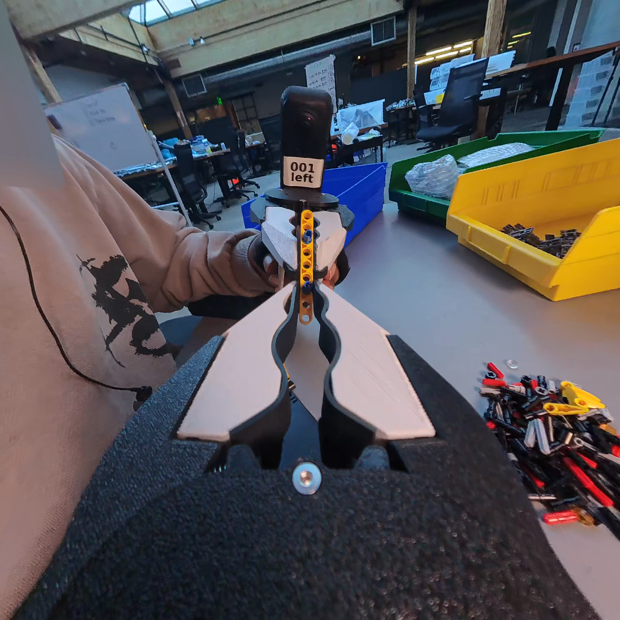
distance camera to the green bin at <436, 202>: 466mm
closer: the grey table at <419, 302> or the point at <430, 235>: the grey table at <419, 302>
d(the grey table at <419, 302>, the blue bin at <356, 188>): 262mm
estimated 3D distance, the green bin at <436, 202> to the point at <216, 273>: 398mm
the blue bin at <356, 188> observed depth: 473mm
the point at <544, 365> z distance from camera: 225mm
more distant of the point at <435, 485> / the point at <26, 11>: the point at <26, 11>
